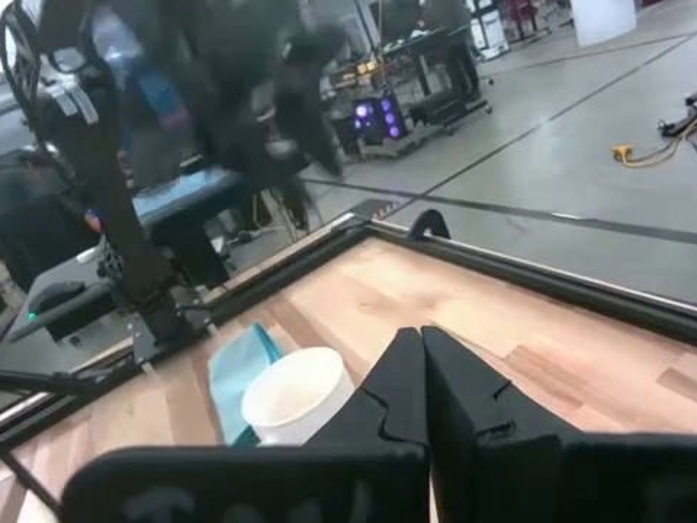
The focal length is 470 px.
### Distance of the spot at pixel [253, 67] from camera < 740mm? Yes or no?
Yes

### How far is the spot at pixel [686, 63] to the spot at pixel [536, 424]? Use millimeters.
Measured in 3D, the distance from the spot at pixel [686, 63] to the spot at pixel [536, 424] is 4895mm.

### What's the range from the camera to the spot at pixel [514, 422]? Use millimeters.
The spot at pixel [514, 422] lies at roughly 61mm from the camera.

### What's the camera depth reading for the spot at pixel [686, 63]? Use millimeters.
Seen from the camera, the spot at pixel [686, 63] lies at a depth of 3739mm.

